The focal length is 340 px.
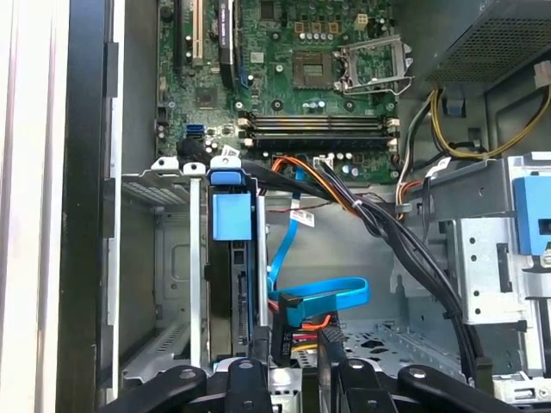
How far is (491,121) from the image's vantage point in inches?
14.47

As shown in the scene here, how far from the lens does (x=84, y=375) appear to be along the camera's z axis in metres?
0.164

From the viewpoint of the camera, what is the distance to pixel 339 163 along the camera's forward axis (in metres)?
0.341

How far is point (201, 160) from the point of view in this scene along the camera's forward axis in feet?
0.911

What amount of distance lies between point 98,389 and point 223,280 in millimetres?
81

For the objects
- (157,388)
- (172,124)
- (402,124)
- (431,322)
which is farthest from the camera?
(402,124)

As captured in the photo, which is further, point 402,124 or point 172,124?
point 402,124

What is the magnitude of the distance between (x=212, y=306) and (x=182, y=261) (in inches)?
6.21

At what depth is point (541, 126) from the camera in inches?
11.65

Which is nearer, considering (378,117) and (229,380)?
(229,380)

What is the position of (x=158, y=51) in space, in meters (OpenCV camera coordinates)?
(-0.117, -0.164, 0.345)

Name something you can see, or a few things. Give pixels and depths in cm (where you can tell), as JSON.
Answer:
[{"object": "drive cage", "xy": [172, 258], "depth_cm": 33.9}, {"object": "disk", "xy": [232, 218], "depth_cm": 19.3}, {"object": "motherboard", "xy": [300, 77], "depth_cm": 35.1}, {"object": "blue ribbon cable", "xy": [320, 293]}]

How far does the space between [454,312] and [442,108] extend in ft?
0.795

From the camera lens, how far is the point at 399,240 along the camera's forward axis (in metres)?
0.250

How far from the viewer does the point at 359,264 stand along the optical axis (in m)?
0.355

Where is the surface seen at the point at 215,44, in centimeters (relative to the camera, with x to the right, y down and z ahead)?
(-6.0, -17.3, 35.0)

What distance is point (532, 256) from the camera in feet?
0.654

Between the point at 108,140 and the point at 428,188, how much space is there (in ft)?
0.787
